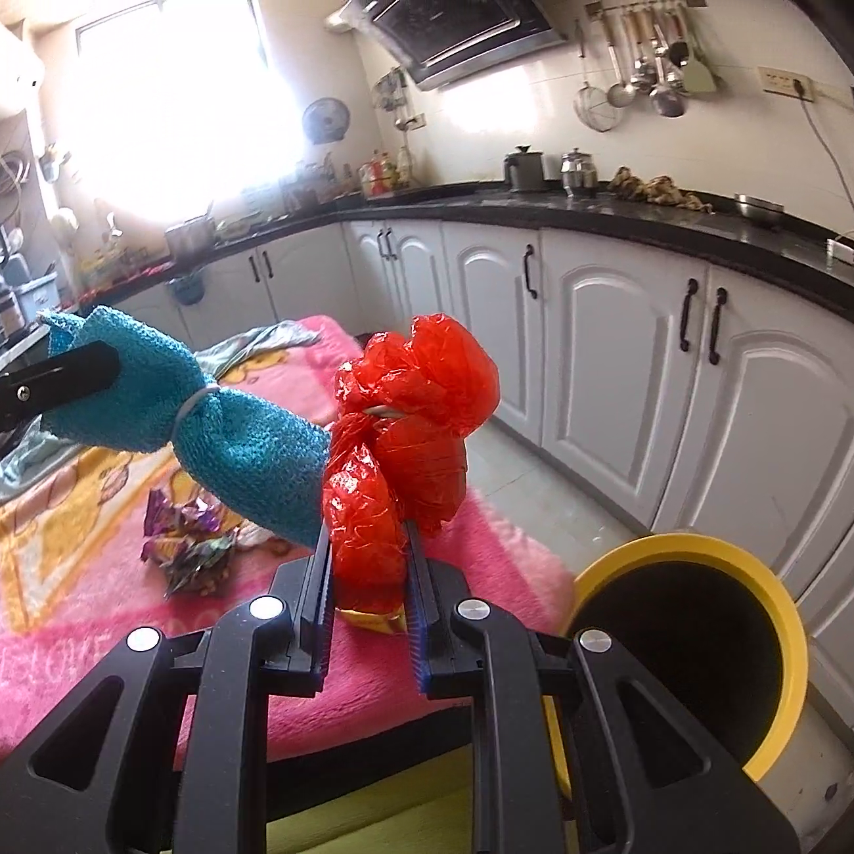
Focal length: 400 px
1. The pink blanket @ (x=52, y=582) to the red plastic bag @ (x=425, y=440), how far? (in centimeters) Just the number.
47.5
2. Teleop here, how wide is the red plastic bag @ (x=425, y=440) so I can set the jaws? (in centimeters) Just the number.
4.5
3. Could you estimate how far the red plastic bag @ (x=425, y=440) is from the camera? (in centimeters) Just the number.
12.9
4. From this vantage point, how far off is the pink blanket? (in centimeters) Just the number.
34.0
